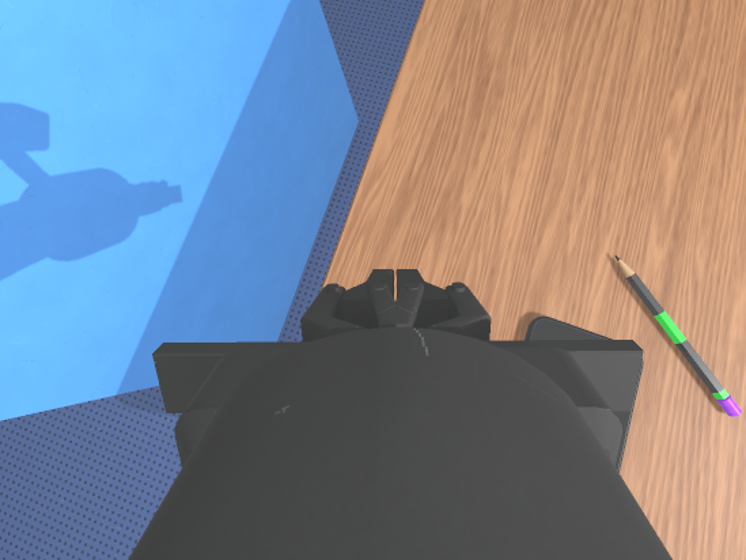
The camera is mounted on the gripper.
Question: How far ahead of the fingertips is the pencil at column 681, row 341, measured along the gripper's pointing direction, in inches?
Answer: approx. 3.0in

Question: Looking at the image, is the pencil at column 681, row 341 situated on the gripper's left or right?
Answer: right

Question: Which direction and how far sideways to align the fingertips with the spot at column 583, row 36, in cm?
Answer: 15.2cm to the right

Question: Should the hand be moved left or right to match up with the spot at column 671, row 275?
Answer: right

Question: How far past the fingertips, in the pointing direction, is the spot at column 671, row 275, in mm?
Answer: approx. 104mm

